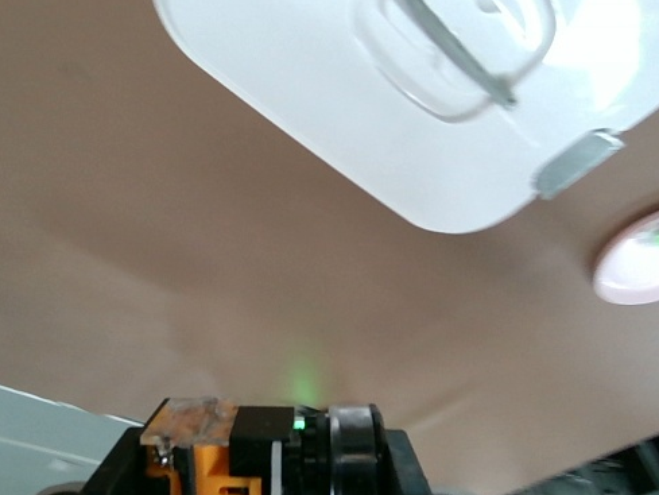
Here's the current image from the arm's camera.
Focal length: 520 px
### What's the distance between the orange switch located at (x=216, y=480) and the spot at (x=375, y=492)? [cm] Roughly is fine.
~4 centimeters.

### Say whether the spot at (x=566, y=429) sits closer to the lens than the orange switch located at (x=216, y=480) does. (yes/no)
No.

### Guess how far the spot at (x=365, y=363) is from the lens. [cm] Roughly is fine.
~83 centimeters.

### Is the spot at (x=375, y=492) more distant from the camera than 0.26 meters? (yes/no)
No.

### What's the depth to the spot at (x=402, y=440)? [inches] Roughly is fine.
~6 inches.

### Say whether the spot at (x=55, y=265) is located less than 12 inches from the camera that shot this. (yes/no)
No.

